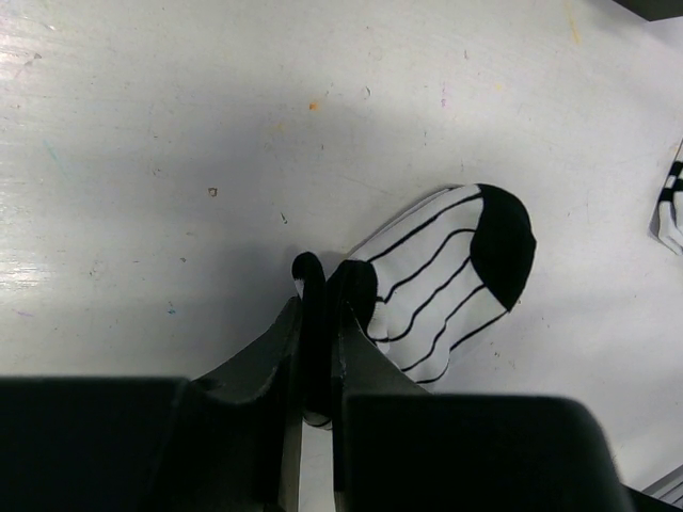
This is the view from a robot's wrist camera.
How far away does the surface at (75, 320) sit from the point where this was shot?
around 4.7 inches
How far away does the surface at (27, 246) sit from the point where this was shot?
around 4.2 inches
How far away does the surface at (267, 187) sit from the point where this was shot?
around 5.4 inches
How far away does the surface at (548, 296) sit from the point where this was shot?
around 9.6 inches
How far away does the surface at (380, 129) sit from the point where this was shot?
around 6.0 inches
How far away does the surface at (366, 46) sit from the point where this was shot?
around 5.6 inches
